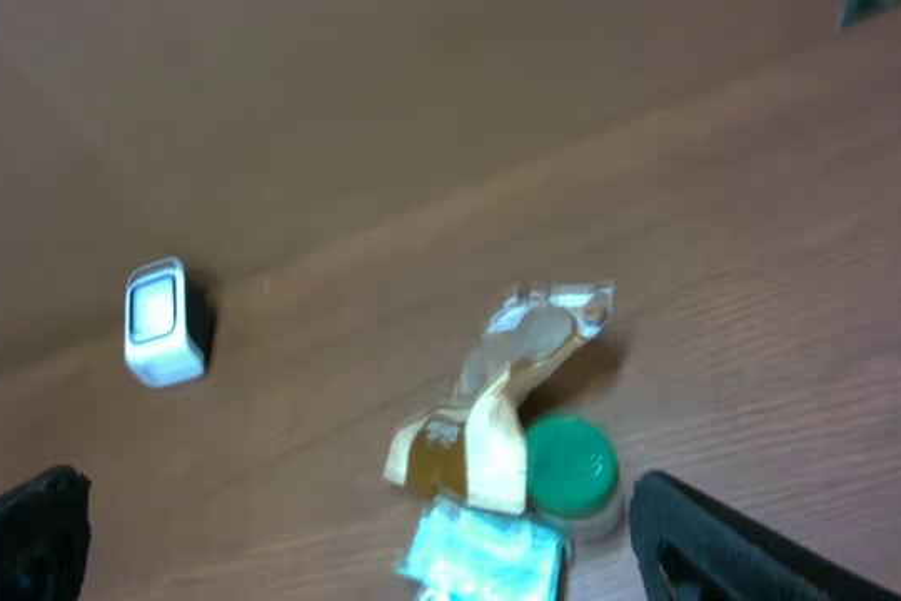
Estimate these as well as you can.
> Could a parallel gripper set to 46 millimetres close around the white barcode scanner?
Nope.
> For my lab report, what is the width of the green-lidded jar?
57 millimetres.
> what is distance of the brown snack bag to the camera
394 millimetres.
> Tell me which of the white barcode scanner and the green-lidded jar is more distant from the lens.
The white barcode scanner.
> what length is the white barcode scanner
162 millimetres.
